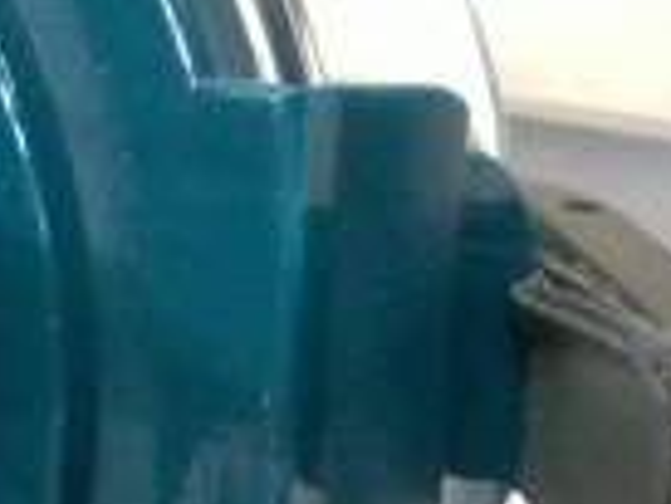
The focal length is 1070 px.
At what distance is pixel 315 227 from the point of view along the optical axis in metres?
0.067

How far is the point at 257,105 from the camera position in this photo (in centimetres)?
6.6

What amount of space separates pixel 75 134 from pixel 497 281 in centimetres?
3.5

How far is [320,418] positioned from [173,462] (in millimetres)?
13

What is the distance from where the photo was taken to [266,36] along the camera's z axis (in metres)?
0.073

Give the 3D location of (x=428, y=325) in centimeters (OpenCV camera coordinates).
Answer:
(0.6, 0.5, 7.7)

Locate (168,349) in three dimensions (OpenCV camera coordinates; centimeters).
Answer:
(-1.2, 0.7, 7.5)

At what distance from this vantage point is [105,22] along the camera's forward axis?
0.240 ft

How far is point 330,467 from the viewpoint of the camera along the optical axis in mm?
72

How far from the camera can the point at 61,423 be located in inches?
3.17

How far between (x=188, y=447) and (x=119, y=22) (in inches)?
1.19

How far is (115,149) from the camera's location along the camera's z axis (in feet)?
0.245

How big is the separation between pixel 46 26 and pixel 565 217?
0.045 m

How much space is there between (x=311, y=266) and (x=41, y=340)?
0.085ft

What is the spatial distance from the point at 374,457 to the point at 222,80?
27 mm

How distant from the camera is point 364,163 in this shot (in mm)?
69

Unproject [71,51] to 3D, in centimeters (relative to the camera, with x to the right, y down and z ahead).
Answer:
(-1.9, -1.5, 7.6)

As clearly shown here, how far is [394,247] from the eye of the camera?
0.238ft
